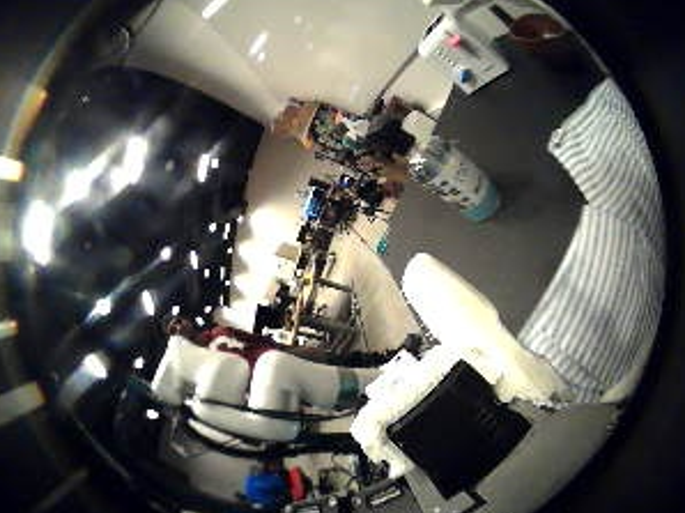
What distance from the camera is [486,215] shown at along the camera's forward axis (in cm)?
21.0

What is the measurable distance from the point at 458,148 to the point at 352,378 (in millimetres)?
569

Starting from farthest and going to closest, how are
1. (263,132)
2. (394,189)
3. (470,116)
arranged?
1. (263,132)
2. (394,189)
3. (470,116)

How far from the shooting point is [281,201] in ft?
17.79

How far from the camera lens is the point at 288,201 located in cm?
542.1

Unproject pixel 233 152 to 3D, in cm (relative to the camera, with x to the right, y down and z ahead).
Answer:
(-311.1, -290.5, 392.9)

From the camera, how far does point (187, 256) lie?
3584 mm

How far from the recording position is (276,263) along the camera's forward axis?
596.6 cm

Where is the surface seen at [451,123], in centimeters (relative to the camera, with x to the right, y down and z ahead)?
(30.5, -37.3, 35.1)

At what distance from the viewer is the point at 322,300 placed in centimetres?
415.1

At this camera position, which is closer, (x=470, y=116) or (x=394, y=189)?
(x=470, y=116)

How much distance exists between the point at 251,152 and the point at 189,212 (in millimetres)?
2933

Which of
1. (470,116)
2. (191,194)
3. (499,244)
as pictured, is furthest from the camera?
(191,194)

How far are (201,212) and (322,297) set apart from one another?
3894mm

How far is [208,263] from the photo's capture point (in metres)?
4.62

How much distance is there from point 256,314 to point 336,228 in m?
3.45

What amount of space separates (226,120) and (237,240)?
4016mm

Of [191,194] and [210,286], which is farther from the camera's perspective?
[210,286]

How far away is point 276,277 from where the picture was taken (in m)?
5.99

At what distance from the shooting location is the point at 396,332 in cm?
144.6

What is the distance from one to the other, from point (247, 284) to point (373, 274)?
5.63 meters

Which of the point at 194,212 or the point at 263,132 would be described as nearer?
the point at 194,212

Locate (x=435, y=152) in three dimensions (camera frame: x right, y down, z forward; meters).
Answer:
(0.110, -0.122, 0.169)
